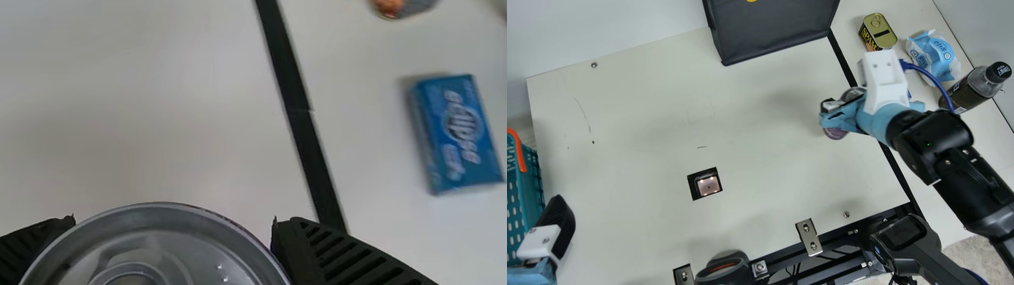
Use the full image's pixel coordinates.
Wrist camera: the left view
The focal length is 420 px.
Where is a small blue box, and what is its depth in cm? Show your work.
Pixel: (458, 134)
Edges: (439, 77), (467, 188)
Span in pixels = √((467 − 439)² + (188 − 77)²) = 114 px
Physical span ≈ 7.8 cm
Depth = focal length × physical span ÷ span in pixels = 420 × 7.8 ÷ 114 = 28.7 cm
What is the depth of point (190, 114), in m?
0.29
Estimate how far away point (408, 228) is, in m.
0.28
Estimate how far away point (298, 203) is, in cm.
28.2
